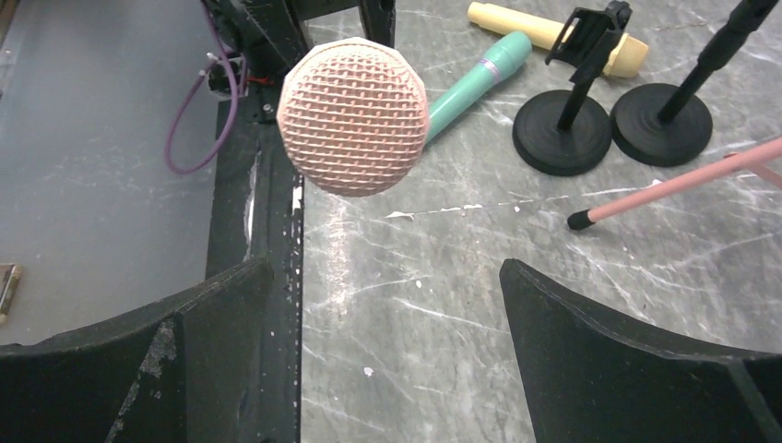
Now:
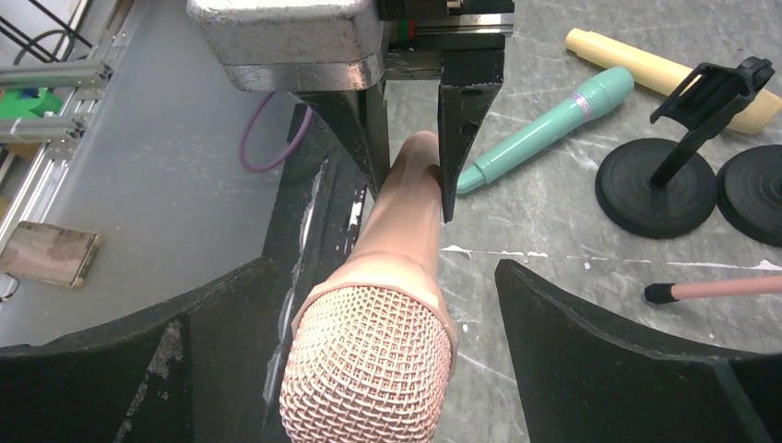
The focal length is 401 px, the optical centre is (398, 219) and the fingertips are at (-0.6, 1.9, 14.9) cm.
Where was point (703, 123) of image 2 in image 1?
[585, 57]
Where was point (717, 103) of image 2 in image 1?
[594, 41]
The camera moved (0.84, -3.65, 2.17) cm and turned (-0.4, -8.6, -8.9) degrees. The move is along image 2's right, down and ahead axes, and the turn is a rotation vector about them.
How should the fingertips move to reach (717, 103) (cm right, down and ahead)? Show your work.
In image 1: (594, 41)
Lens distortion: small
With the camera's turn undone = (594, 41) rotated by (0.4, 8.6, 8.9) degrees = (705, 61)
Disparity in y = 61 - 103 = -42 px
Pixels from centre = 61 - 219 = -158 px
Depth = (focal length * move down - pixels from centre * move ahead) / disparity = (401 * (-3.65) - (-158) * 2.17) / (-42) = (-1463.65 - (-342.86)) / (-42) = -1120.79 / (-42) = 26.7 cm
Right of the camera ~ 21.6 cm
Down from the camera ~ -7.8 cm
From the fingertips = (right, down, depth) - fingertips = (21.6, -7.8, 26.7) - (-0.6, 1.9, 14.9) = (22.2, -9.7, 11.8) cm
If I closed now, would that point be between the fingertips? no
